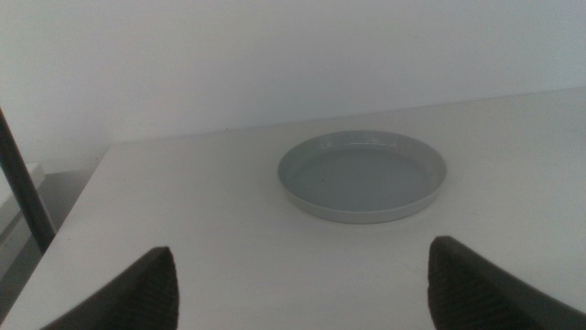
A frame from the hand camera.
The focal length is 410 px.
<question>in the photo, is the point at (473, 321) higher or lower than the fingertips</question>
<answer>Lower.</answer>
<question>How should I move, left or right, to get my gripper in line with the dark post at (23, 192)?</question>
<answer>left</answer>
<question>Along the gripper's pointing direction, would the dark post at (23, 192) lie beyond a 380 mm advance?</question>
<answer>No.</answer>
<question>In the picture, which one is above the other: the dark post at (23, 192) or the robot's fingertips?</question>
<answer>The dark post at (23, 192).</answer>
